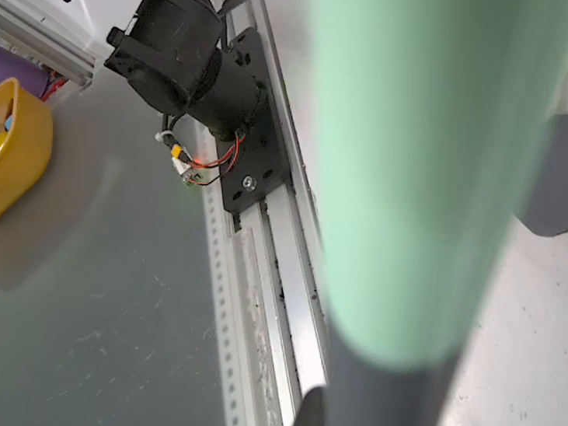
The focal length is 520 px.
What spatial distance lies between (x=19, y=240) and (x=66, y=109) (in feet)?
0.595

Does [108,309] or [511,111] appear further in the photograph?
[108,309]

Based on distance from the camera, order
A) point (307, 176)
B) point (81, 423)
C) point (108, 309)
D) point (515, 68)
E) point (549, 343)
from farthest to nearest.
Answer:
point (108, 309), point (81, 423), point (307, 176), point (549, 343), point (515, 68)

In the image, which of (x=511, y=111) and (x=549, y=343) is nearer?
(x=511, y=111)

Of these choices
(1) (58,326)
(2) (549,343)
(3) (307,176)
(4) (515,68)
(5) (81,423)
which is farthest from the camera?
(1) (58,326)

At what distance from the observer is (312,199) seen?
1.431ft

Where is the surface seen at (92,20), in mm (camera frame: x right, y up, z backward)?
(-139, 135, -392)

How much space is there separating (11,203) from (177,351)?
0.405 meters

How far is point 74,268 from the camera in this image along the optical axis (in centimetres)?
61.5

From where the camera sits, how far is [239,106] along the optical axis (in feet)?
1.570

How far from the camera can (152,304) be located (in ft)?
1.683

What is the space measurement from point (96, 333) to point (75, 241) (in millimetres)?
127

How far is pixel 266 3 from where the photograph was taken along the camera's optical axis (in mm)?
579

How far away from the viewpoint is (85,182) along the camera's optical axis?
67.3 cm

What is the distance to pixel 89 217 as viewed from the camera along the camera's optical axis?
0.635 meters

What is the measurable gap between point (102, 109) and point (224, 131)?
28.8 cm

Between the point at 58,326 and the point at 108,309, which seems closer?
the point at 108,309

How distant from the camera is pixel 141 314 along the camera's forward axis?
0.518 m

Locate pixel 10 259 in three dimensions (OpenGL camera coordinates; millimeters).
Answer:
(-326, -43, -713)

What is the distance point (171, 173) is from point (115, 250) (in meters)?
0.091

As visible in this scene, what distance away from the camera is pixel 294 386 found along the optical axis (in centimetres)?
38.8

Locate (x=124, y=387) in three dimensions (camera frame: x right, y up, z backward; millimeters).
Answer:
(-129, -131, -497)

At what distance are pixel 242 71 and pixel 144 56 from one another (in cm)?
9.9
